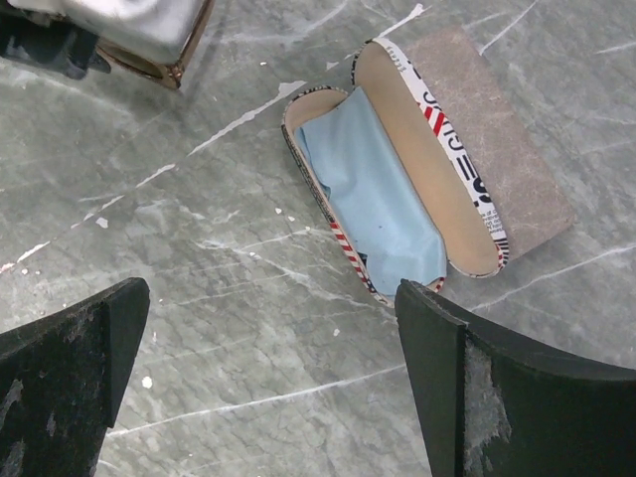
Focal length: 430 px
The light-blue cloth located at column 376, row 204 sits 29 centimetres from the camera.
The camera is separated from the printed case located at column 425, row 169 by 27 centimetres.
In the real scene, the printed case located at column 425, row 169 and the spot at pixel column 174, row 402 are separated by 22 centimetres, point to point.
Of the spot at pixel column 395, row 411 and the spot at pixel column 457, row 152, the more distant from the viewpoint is the spot at pixel column 395, row 411.
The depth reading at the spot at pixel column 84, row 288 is 28 centimetres.
